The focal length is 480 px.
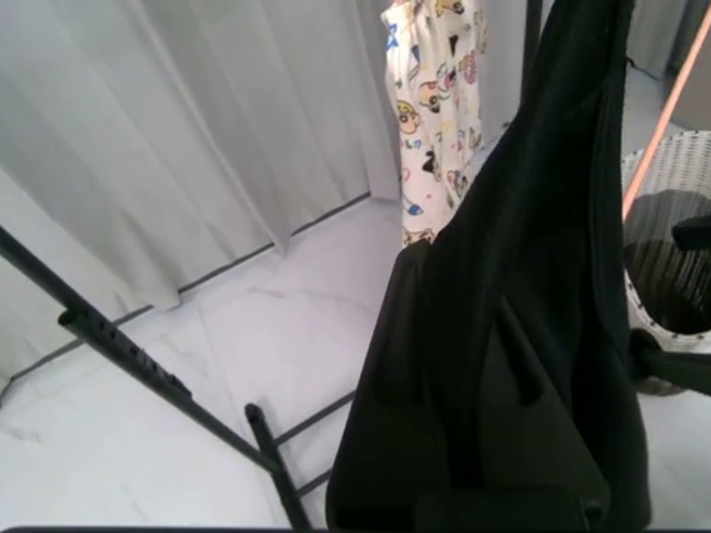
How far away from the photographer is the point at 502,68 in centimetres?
154.6

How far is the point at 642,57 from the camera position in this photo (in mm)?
1765

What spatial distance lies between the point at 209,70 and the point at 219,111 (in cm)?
11.6

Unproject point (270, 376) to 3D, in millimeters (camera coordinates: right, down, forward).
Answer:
(-230, 307, 1360)

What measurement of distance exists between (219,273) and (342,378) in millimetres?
583

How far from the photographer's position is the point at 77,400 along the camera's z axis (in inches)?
56.40

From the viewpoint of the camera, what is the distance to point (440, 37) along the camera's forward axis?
54.7cm

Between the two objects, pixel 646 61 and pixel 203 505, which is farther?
pixel 646 61

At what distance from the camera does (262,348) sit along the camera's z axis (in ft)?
4.657

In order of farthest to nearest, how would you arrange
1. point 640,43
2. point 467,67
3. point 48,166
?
point 640,43
point 48,166
point 467,67

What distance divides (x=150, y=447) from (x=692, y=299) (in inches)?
57.24

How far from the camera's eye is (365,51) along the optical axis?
1.309 metres

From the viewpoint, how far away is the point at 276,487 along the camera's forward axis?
1.130 metres

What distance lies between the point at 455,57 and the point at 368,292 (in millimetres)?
900

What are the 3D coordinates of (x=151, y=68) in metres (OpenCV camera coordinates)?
(-0.456, -0.448, 1.129)

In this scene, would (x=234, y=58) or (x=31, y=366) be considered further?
(x=31, y=366)

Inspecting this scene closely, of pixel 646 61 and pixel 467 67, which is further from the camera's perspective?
pixel 646 61

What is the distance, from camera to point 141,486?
4.078ft

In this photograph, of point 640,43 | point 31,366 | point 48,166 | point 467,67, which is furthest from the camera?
point 640,43

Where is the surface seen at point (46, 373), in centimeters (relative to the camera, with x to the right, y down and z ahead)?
(-91.6, 32.1, 151.1)

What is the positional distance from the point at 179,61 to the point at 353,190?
693mm

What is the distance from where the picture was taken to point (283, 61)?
1.269m

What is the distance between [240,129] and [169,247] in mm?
434
